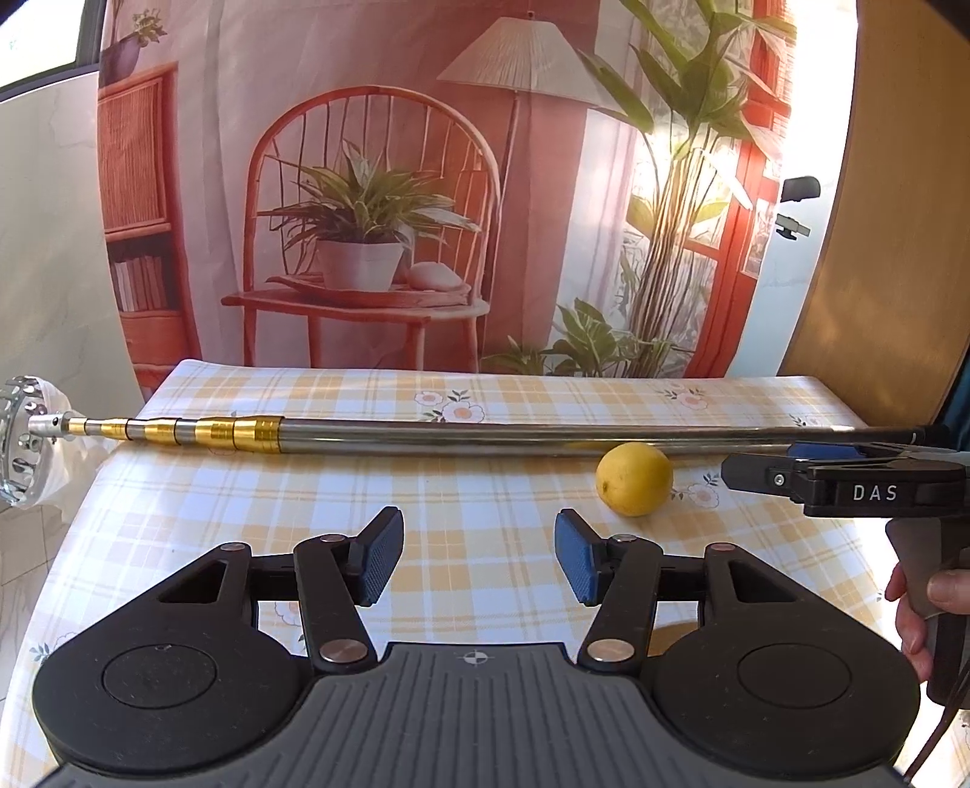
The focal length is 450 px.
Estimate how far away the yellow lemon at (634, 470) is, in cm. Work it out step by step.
True span ≈ 5.3 cm
Opposite edges: (634, 442), (634, 516)
Span in pixels = 516 - 442 = 74 px
Distance from the camera = focal length * true span / span in pixels = 450 * 5.3 / 74 = 32.2 cm
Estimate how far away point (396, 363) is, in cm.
80.8
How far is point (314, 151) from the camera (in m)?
0.589
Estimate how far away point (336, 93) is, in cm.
53.7
